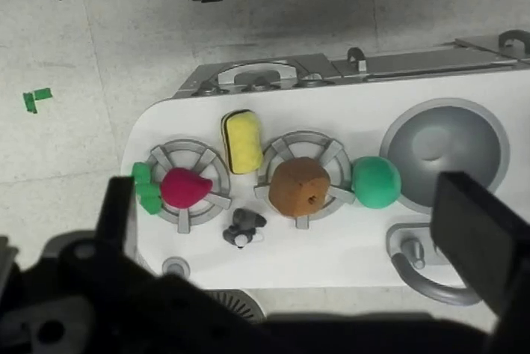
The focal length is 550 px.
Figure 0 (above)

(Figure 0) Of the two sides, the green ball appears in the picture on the right.
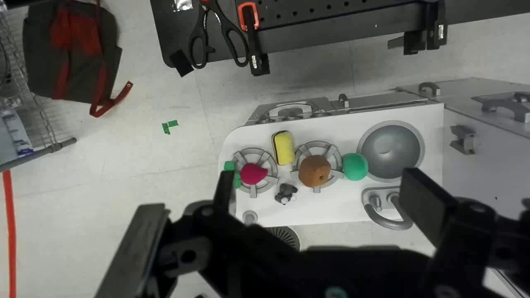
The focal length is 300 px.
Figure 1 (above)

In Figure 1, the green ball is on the right.
